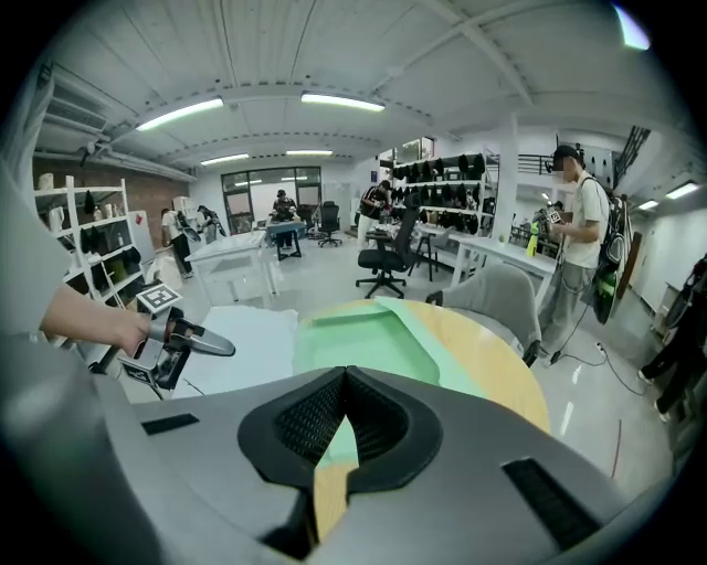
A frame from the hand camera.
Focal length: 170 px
Measured from the camera, point (460, 321) is 0.42 m away.
The range from the camera to point (449, 167) is 2.15 m.
Comparing point (292, 273) with point (306, 180), the nearer to the camera is point (292, 273).
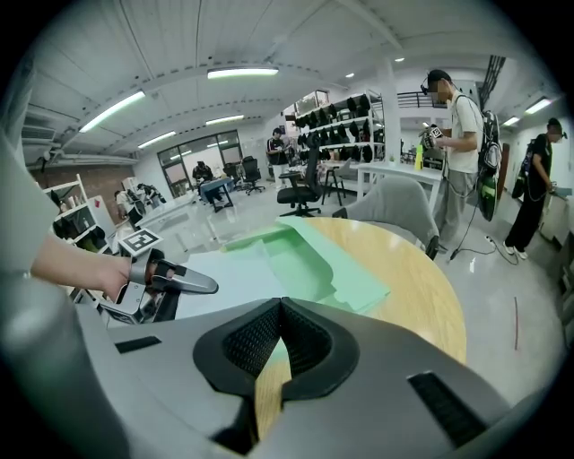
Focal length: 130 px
Measured from the camera, point (268, 125) is 4.72 m away.
The range from the camera to point (352, 188) is 2.39 m.
Comparing point (219, 233) with the paper at (230, 268), the nearer to the camera is the paper at (230, 268).
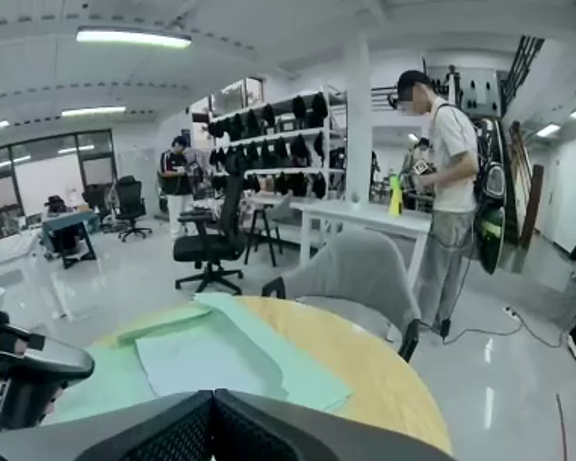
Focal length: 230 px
Measured from the camera, the paper at (201, 355) is 0.32 m away.
The range from the camera to point (83, 156) is 4.00 m.
Comparing point (130, 228) with point (312, 250), the nearer to the camera is point (312, 250).
